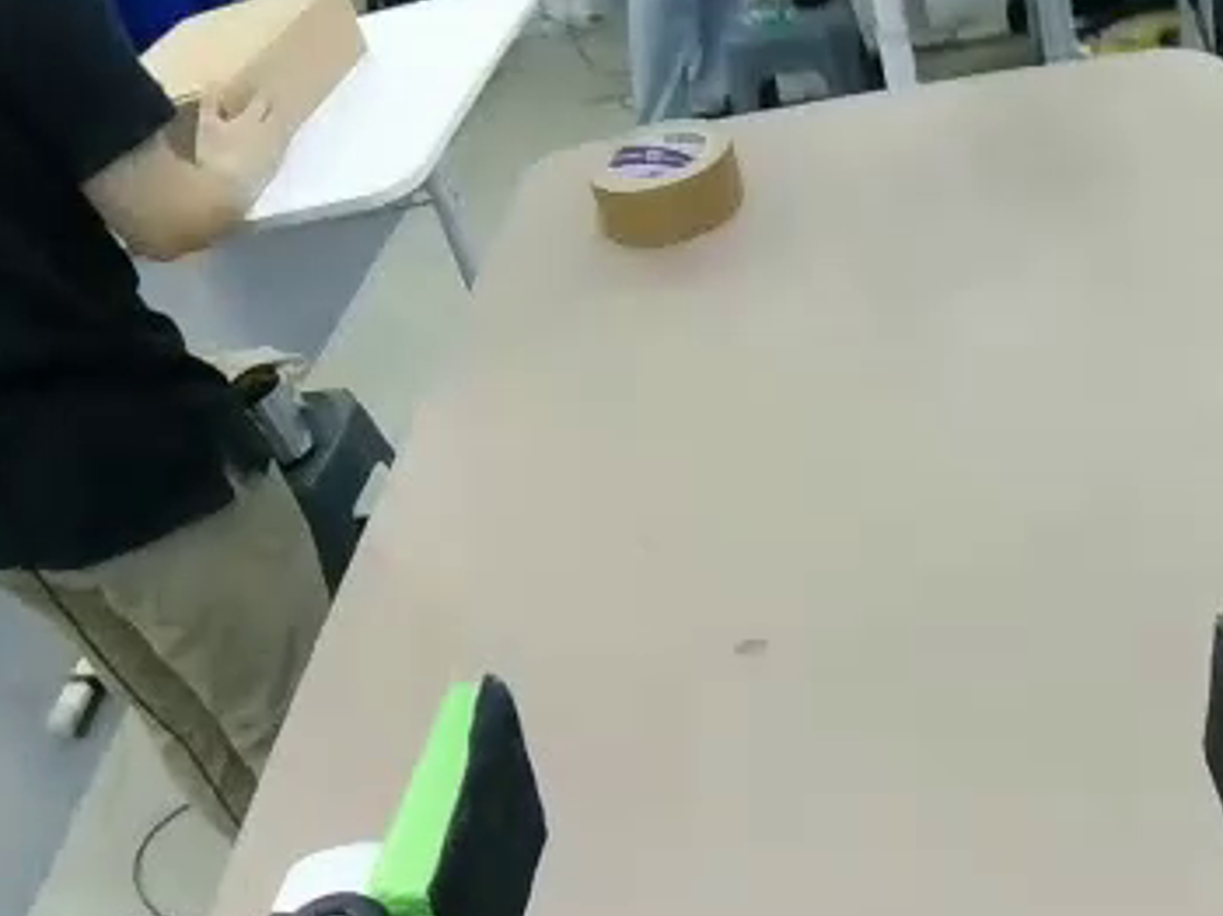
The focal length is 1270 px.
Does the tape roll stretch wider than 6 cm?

Yes.

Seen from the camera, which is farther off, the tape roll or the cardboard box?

The cardboard box.

